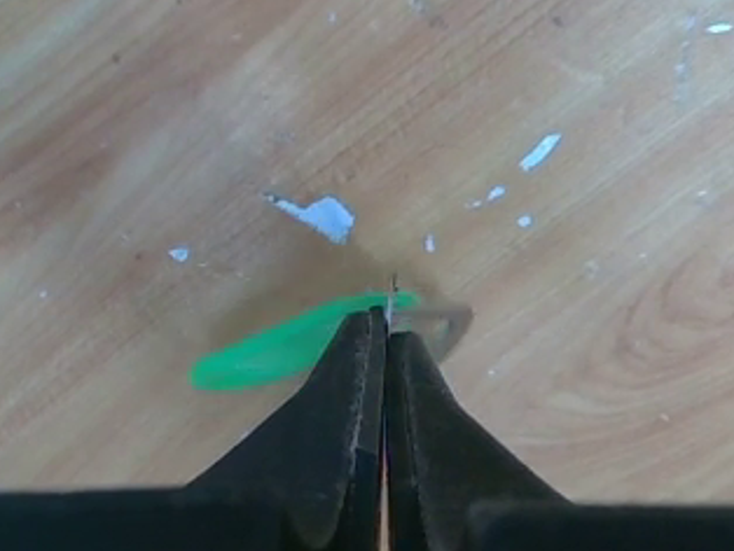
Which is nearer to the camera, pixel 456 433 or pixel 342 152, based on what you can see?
pixel 456 433

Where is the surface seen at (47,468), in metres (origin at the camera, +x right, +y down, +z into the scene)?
(-0.066, 0.040, 0.192)

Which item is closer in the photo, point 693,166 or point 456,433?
point 456,433

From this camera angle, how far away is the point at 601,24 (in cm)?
15.9

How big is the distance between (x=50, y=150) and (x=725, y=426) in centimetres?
14.2

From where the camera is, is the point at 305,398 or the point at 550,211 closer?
the point at 305,398

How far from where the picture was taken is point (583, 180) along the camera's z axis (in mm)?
168

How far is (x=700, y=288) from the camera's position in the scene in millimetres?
173

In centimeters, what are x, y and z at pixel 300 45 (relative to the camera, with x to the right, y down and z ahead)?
(-1.2, -4.1, 16.2)

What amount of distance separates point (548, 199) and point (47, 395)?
10.7 cm

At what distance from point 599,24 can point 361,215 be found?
55mm

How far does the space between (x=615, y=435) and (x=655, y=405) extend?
1.0 cm

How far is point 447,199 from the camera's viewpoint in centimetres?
17.0

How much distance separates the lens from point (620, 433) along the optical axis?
184 millimetres

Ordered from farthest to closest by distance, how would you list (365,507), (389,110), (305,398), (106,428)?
1. (106,428)
2. (389,110)
3. (305,398)
4. (365,507)

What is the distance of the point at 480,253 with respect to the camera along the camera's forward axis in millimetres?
173

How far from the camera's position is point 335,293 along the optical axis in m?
0.177

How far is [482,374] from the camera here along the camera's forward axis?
0.181m

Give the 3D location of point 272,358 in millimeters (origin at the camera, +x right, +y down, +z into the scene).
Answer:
(-18, 16, 181)

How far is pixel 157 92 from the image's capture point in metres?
0.166

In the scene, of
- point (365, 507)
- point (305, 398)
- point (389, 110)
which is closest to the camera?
point (365, 507)

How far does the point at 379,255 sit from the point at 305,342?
0.023 metres

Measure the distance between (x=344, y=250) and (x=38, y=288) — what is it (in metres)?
0.060
